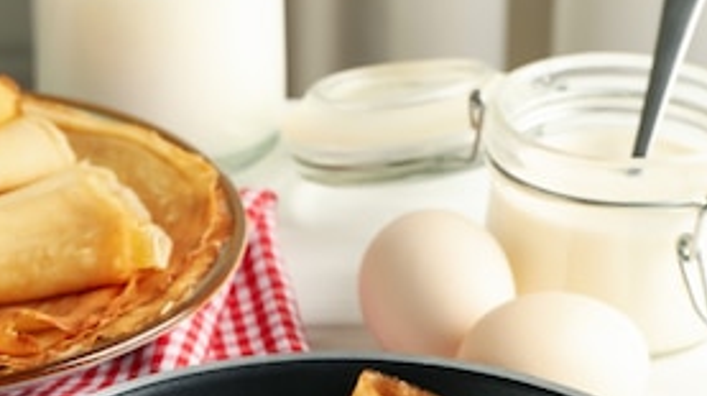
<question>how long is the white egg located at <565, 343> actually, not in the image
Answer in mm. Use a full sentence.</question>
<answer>In the real world, the longest dimension of the white egg located at <565, 343> is about 57 millimetres.</answer>
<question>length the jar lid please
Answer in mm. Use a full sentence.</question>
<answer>At full length, the jar lid measures close to 75 millimetres.</answer>
